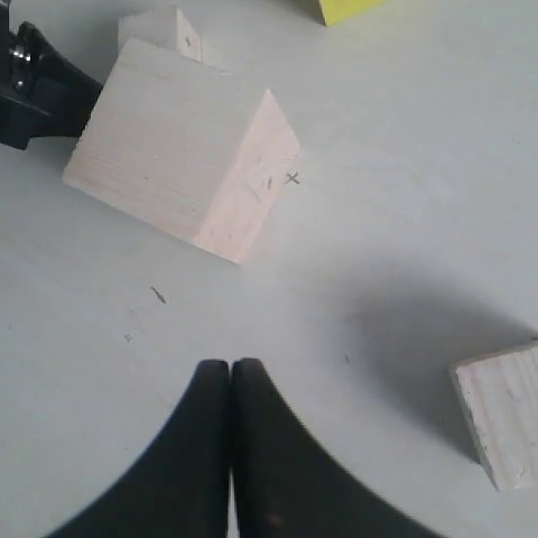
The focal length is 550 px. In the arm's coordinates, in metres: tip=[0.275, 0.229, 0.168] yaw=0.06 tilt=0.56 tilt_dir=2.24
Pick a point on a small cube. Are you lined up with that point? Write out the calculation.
Small cube: pixel (520, 395)
Spot straight below the gripper: (339, 343)
Error right in the image: about 0.077 m
Error up in the image: about -0.013 m
Image right, in the arm's axes = (cos(yaw), sin(yaw)) = (cos(0.06), sin(0.06)) = (0.998, 0.060)
Image up, in the arm's axes = (-sin(yaw), cos(yaw)) = (-0.060, 0.998)
Move = error right * image right + error up * image up = 0.077 * (0.998, 0.060) + (-0.013) * (-0.060, 0.998) = (0.078, -0.008) m
New position = tip + move = (0.275, 0.229) + (0.078, -0.008) = (0.353, 0.221) m
Distance to move = sqrt(0.078^2 + (-0.008)^2) = 0.078 m
Lined up (within 0.02 m)? 0.078 >= 0.02, so no
